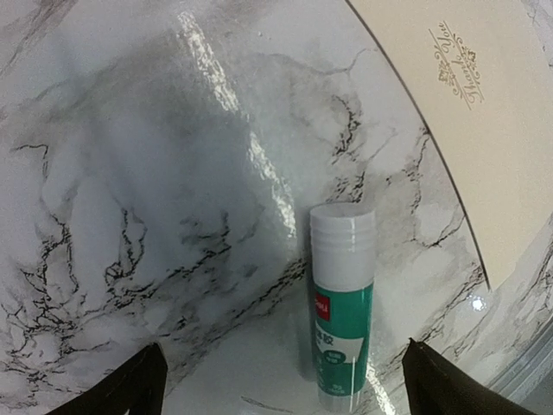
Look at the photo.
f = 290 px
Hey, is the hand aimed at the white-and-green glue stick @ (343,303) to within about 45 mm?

Yes

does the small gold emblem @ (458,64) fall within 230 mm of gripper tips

Yes

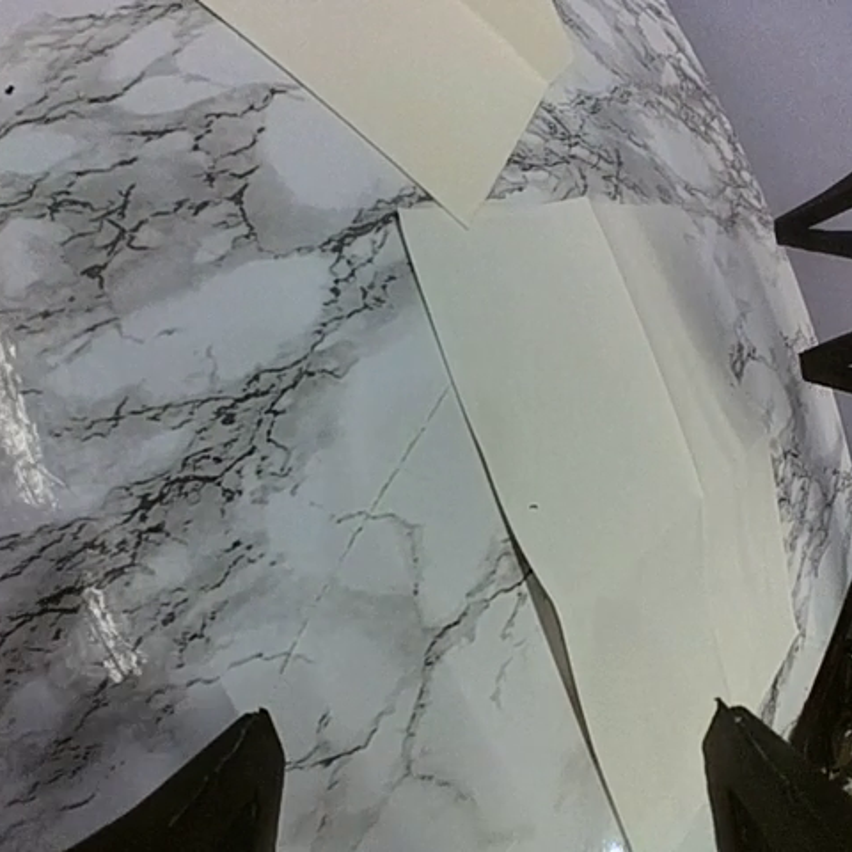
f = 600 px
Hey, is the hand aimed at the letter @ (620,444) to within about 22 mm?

No

